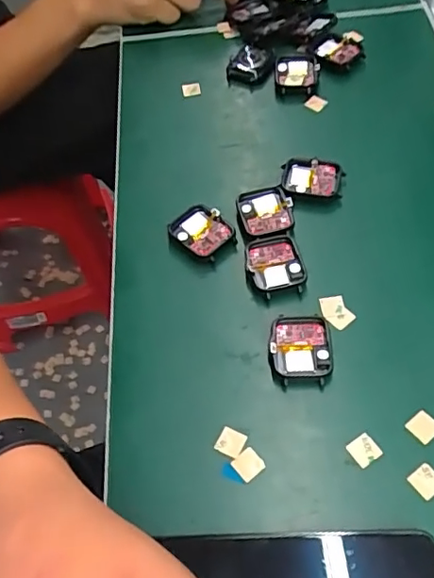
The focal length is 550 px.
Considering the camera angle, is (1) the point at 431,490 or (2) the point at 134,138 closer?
(1) the point at 431,490

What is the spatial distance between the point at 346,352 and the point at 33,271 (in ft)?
3.528

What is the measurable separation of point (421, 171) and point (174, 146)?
0.202m

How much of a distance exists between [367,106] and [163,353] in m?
0.285

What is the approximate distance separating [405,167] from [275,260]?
144mm

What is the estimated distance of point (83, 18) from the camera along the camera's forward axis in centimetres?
56.7

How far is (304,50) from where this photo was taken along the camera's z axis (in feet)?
1.670

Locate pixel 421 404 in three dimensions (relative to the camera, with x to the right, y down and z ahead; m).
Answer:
(0.123, 0.070, 0.331)

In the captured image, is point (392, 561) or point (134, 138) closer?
point (392, 561)

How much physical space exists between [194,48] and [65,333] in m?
0.800

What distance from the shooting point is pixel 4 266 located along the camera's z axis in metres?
1.300

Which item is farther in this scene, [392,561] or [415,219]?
[415,219]

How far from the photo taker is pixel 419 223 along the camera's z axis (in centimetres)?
40.8

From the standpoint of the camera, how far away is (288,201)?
40.7cm

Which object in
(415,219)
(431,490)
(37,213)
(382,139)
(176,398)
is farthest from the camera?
(37,213)

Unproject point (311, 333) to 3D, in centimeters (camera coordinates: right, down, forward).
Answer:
(6.1, 2.9, 35.3)

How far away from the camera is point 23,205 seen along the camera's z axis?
894 millimetres

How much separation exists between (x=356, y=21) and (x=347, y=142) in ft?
0.538

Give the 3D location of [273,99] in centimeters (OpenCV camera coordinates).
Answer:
(5.0, -16.8, 49.0)

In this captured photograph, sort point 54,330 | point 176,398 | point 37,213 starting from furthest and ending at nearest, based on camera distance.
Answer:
point 54,330 → point 37,213 → point 176,398

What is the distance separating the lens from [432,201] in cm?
41.8

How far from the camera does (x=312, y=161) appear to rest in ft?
1.409

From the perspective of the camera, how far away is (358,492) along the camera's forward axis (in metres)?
0.308
